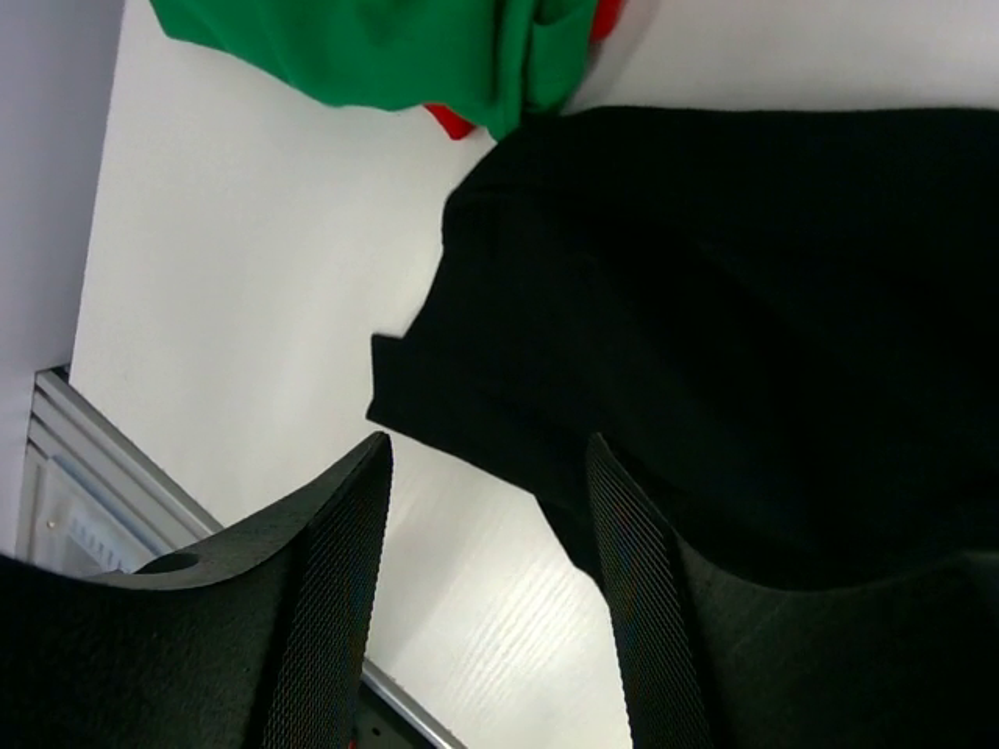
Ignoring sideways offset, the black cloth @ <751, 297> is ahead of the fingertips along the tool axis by 8.2 centimetres.
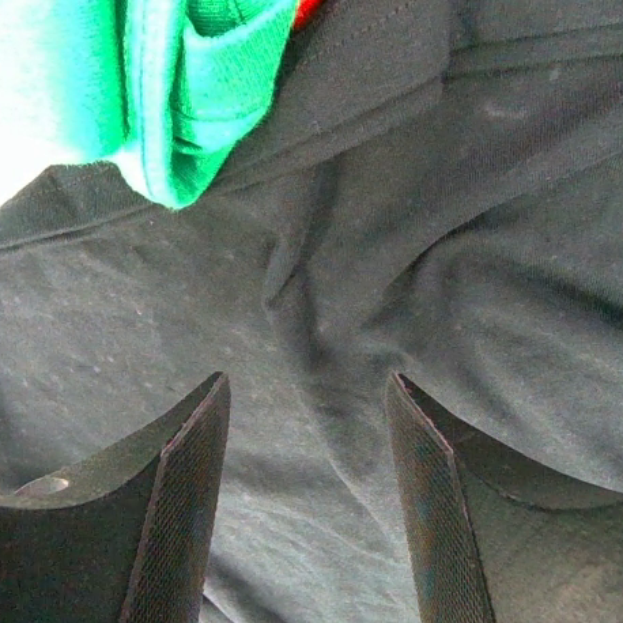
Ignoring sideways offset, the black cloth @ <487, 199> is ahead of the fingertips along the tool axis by 2.7 centimetres.
